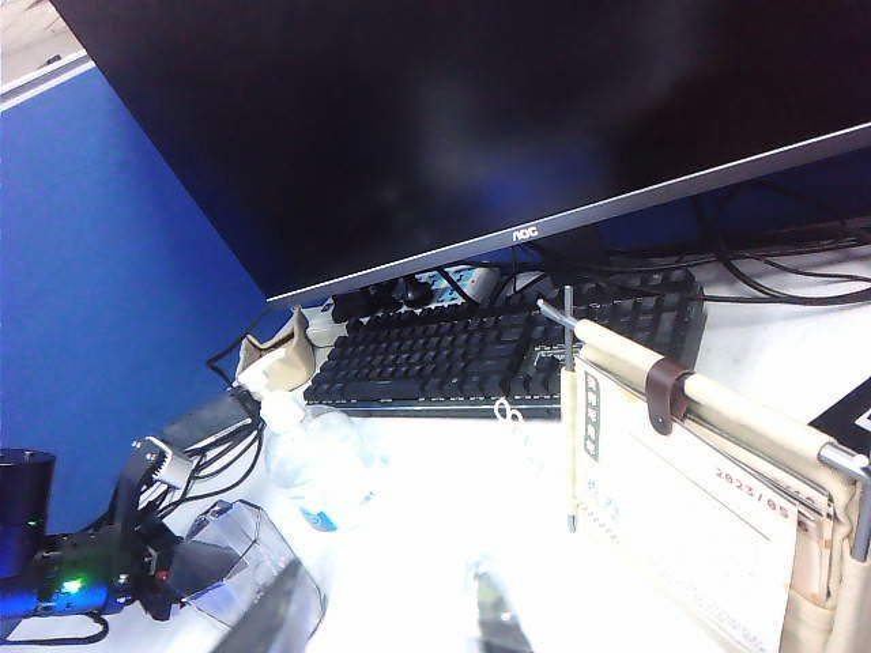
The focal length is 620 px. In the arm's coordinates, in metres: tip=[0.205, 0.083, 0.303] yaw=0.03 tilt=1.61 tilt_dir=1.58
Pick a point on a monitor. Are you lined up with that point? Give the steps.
Monitor: pixel (449, 124)
Spot straight below the gripper: below the image
Offset right in the image: about -0.002 m
Offset up in the image: about 0.440 m
Image right, in the arm's axes = (cos(yaw), sin(yaw)) = (cos(0.03), sin(0.03)) = (1.000, 0.030)
Image up, in the arm's axes = (-sin(yaw), cos(yaw)) = (-0.030, 1.000)
Move = offset right * image right + offset up * image up = -0.002 * (1.000, 0.030) + 0.440 * (-0.030, 1.000) = (-0.015, 0.440) m
Goal = tip + move = (0.205, 0.083) + (-0.015, 0.440) = (0.190, 0.523) m
Length of the move = sqrt((-0.015)^2 + 0.440^2) = 0.440 m
Lined up (within 0.02 m)? 0.440 >= 0.02, so no
